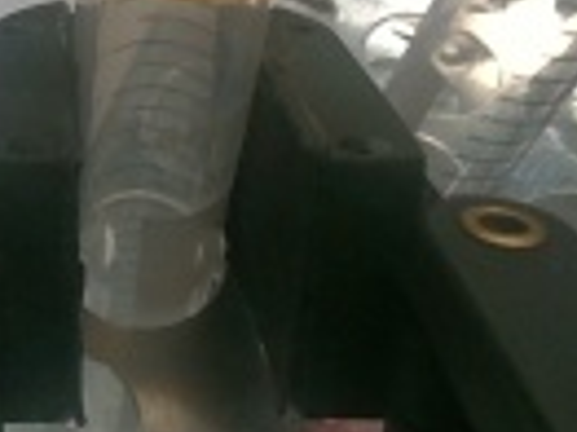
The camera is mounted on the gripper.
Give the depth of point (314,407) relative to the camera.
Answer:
9.3 cm.
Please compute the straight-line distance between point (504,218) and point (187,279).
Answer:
2.9 cm.
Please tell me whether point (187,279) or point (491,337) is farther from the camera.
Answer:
Point (187,279).
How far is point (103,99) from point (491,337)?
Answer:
3.2 cm.
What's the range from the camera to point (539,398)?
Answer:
6.0 cm.
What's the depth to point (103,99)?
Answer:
7.3 cm.
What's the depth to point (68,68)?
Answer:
8.1 cm.
